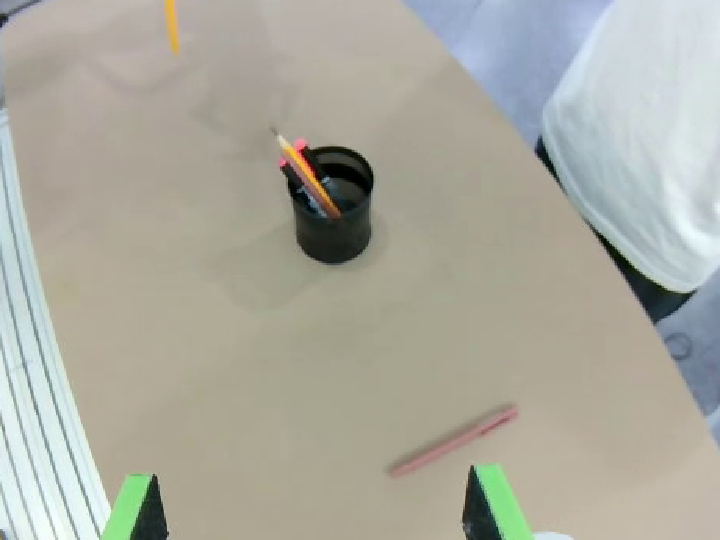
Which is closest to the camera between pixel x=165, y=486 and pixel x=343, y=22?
pixel x=165, y=486
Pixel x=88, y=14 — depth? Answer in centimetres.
80.1 cm
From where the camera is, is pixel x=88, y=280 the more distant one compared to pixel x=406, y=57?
nope
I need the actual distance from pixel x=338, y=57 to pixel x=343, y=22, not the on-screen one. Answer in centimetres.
7.5 cm
